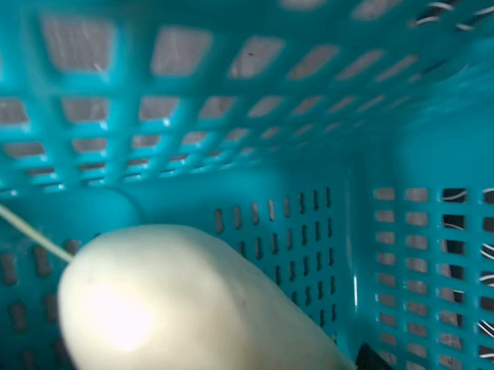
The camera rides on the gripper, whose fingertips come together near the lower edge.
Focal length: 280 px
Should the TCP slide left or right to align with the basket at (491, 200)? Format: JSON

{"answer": "right"}

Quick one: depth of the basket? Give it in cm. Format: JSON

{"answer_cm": 11.5}

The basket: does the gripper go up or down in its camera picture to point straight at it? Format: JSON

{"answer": "up"}

